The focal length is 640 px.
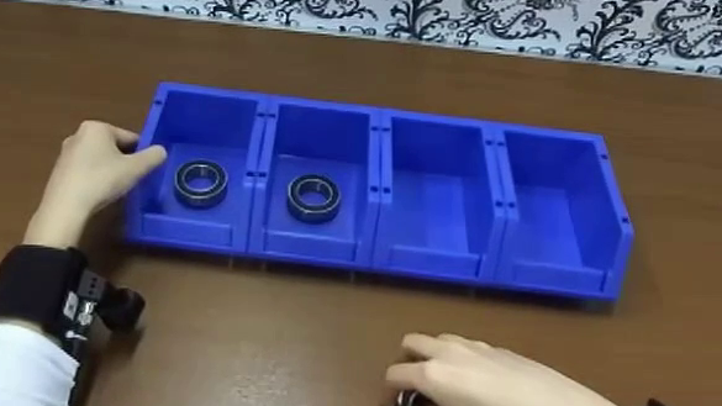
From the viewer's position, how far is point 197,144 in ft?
2.02

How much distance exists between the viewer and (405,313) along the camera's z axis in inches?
22.29

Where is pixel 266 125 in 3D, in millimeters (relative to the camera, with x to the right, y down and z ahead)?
(-88, -71, 583)

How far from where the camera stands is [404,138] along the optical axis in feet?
2.07

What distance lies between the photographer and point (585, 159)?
25.97 inches

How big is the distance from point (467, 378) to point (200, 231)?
0.26 meters

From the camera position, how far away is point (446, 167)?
2.124 feet

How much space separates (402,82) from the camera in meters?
0.84

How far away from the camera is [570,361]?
539 millimetres

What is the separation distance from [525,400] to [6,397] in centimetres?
31.3

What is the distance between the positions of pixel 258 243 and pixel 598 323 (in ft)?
0.98

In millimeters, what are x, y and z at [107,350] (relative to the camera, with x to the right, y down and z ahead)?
(-201, 116, 492)

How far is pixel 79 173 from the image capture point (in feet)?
1.54

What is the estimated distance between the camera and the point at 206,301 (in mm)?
541

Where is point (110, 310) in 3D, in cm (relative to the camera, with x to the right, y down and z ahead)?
(-19.0, 8.1, 47.1)

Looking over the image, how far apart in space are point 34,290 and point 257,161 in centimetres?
21.5
